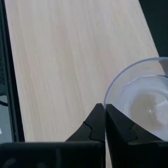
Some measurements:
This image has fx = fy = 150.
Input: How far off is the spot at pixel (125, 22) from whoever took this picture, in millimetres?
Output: around 167 mm
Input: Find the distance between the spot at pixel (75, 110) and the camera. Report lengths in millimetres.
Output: around 174 mm
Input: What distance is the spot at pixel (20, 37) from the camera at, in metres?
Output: around 0.208 m
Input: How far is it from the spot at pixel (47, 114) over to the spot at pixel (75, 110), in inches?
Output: around 1.4 in
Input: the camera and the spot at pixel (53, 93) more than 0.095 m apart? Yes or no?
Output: yes
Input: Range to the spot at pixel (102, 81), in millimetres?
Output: around 168 mm
